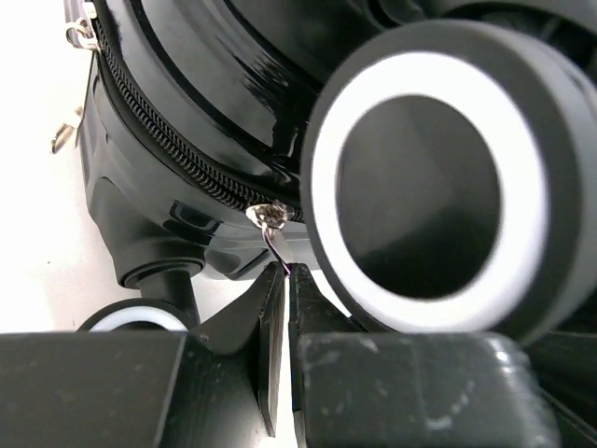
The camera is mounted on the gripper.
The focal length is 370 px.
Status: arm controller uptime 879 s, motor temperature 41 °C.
[request] What is the distance between the camera and the slider at (271, 217)?
[reply] 0.139 metres
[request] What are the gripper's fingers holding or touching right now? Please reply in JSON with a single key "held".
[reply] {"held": "metal zipper pull"}
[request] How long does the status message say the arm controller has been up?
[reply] The arm controller has been up for 879 s.
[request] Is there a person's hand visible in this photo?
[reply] No, there is no person's hand in view.
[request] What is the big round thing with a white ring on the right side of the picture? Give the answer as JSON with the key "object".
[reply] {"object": "wheel"}
